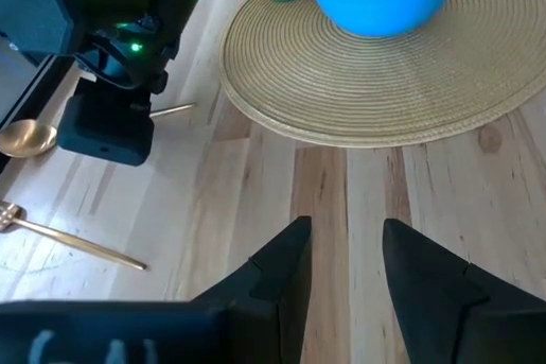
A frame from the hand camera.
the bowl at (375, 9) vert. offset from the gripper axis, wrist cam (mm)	91 up
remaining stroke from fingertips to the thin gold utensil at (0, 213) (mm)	194
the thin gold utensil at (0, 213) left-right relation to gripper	left
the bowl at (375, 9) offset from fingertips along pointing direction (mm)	234
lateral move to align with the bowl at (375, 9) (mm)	35 to the right
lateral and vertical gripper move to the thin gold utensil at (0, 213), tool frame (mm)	317 to the left; 87 down
